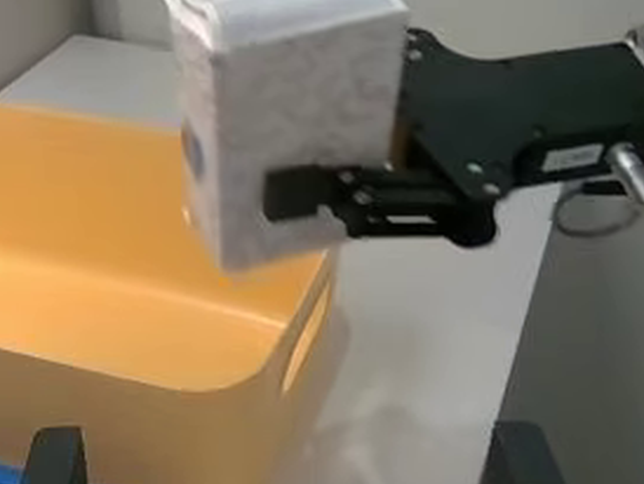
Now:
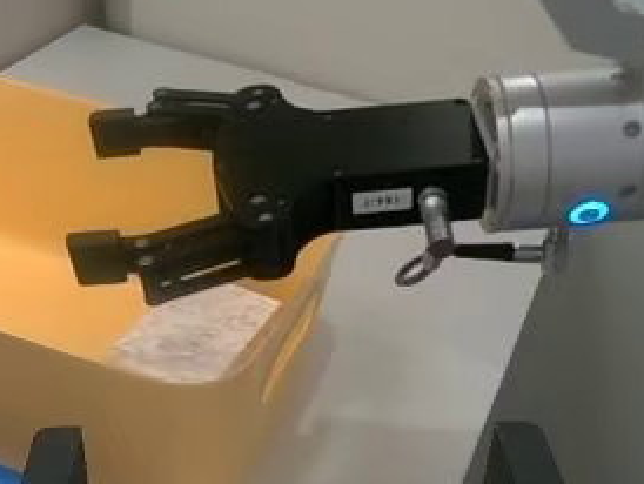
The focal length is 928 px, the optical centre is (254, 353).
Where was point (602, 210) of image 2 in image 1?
moved
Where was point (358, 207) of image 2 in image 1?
moved
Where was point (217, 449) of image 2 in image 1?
[247, 442]
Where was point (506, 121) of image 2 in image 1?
moved
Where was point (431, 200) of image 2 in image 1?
moved
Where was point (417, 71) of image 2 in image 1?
hidden
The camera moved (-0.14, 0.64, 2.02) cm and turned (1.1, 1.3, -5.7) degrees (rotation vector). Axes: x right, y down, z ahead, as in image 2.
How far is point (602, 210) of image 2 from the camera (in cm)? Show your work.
Same point in image 1: it moved, so can't triangulate
Estimated depth ≈ 32.1 cm
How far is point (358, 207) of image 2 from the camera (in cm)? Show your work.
Same point in image 1: it moved, so can't triangulate
Estimated depth ≈ 32.4 cm
